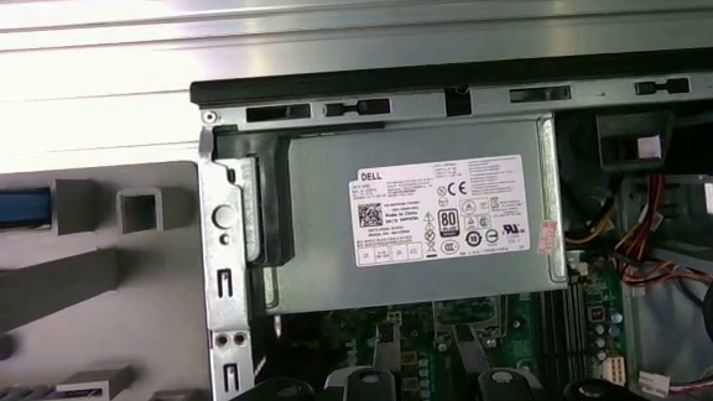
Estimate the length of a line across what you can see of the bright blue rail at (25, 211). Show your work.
Physical size ≈ 2.4 cm
Edge pixels: (25, 189), (25, 228)
Apparent size = 228 - 189 = 39 px
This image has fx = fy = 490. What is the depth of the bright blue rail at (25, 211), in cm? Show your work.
Depth = focal length × physical size / apparent size = 490 × 2.4 / 39 = 30.2 cm
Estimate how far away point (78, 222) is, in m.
0.341
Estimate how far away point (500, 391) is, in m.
0.104
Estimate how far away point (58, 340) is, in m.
0.355
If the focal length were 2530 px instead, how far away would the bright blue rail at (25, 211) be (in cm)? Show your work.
Depth = focal length × physical size / apparent size = 2530 × 2.4 / 39 = 155.7 cm
